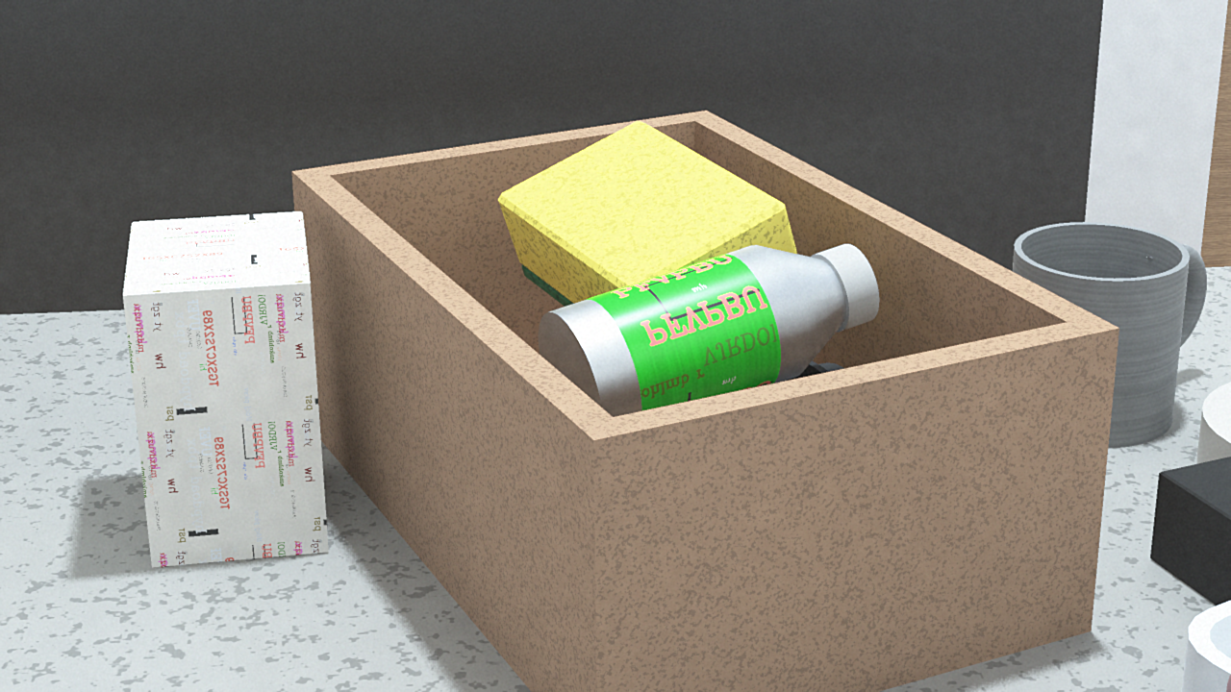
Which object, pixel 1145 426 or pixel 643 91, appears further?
pixel 643 91

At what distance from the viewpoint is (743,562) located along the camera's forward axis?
67.7 centimetres

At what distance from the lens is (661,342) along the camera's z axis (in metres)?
0.713

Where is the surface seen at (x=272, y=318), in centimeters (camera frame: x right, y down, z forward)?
(-12.9, -1.0, 77.8)

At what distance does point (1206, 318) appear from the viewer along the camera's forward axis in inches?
40.98

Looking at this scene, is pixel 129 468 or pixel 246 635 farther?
pixel 129 468

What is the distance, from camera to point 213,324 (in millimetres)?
775

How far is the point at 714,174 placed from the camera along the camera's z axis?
0.814m

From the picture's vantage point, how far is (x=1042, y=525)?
73.1 centimetres

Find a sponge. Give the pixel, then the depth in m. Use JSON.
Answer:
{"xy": [634, 215], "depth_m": 0.805}

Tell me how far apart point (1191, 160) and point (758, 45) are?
111.5 centimetres

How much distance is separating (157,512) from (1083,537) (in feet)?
1.144

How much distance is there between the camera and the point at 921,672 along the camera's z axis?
0.729 m

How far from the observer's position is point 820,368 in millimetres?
788

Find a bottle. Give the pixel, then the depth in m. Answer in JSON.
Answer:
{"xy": [709, 327], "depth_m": 0.719}

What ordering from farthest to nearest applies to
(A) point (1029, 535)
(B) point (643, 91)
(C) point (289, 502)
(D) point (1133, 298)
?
(B) point (643, 91) > (D) point (1133, 298) > (C) point (289, 502) > (A) point (1029, 535)

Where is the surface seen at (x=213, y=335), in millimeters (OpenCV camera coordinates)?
(-150, -4, 777)

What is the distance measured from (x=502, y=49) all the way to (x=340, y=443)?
0.540 metres

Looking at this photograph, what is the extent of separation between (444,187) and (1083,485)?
31.7cm
